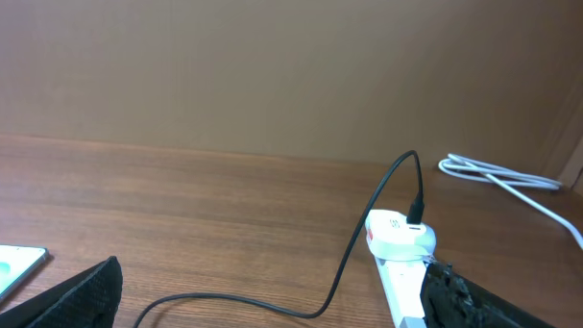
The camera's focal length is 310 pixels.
How far must the arm move sideways so the gripper is aligned with the phone? Use millimetres. left 285
